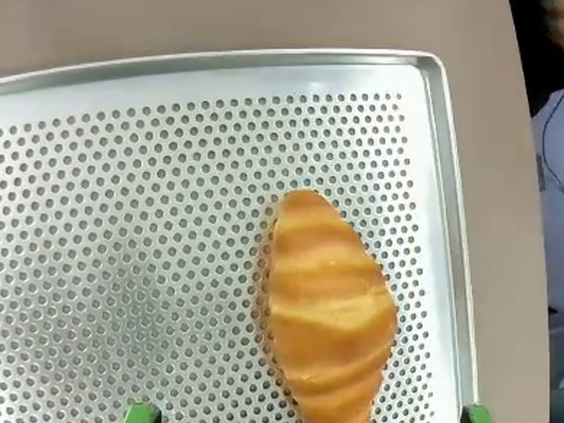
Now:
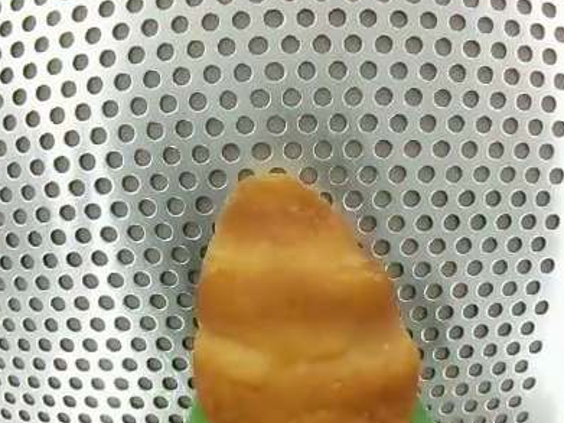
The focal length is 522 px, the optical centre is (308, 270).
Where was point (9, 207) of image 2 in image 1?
[141, 224]
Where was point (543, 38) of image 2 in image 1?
[393, 121]
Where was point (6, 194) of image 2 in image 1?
[137, 217]
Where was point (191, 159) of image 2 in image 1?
[244, 192]
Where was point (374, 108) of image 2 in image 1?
[324, 163]
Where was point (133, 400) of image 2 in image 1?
[214, 337]
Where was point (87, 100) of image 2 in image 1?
[188, 164]
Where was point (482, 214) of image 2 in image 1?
[379, 207]
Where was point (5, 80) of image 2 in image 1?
[136, 153]
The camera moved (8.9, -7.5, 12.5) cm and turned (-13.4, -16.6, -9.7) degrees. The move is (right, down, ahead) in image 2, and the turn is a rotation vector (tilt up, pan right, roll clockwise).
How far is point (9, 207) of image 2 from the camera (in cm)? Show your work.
In image 1: (141, 224)
Lens distortion: too large to triangulate
Depth ≈ 13.7 cm
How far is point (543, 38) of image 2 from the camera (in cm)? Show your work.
In image 1: (393, 121)
Lens distortion: too large to triangulate
Depth ≈ 12.7 cm
